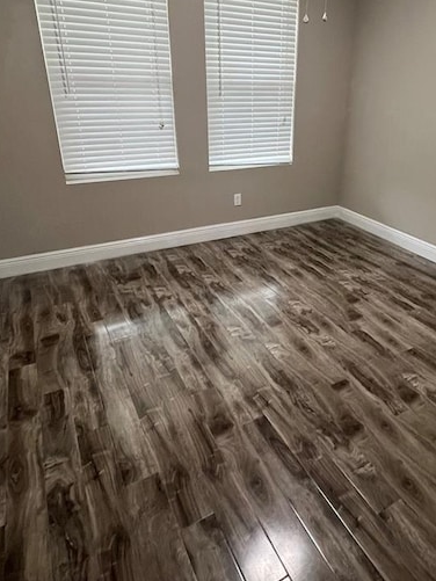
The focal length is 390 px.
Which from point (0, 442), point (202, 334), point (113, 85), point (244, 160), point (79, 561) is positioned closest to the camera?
point (79, 561)

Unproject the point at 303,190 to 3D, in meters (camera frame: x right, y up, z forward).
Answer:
(0.88, 1.02, 3.71)

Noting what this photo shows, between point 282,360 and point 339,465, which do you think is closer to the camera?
point 339,465

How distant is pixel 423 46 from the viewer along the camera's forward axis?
2600 mm

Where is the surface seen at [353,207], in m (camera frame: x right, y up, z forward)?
(1.42, 0.88, 3.77)

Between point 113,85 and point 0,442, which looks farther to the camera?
point 113,85

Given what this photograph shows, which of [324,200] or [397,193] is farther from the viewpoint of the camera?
[324,200]

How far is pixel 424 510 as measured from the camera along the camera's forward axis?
1349 millimetres

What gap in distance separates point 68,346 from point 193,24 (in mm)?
2390

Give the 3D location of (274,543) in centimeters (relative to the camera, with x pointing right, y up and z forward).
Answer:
(20, -79, 132)

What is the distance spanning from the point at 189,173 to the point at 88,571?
262cm

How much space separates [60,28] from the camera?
248 centimetres

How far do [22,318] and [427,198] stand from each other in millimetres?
3076

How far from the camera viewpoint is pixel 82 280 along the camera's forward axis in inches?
117

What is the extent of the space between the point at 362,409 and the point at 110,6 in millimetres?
2922

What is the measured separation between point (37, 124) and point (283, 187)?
208cm

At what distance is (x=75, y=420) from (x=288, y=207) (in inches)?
105

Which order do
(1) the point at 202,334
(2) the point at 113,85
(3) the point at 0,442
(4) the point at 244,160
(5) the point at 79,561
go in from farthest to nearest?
(4) the point at 244,160 > (2) the point at 113,85 > (1) the point at 202,334 > (3) the point at 0,442 > (5) the point at 79,561

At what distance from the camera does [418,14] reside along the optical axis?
101 inches

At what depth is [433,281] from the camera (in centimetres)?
275

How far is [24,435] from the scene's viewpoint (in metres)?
1.80

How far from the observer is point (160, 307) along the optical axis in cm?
260

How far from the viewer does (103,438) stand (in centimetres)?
175
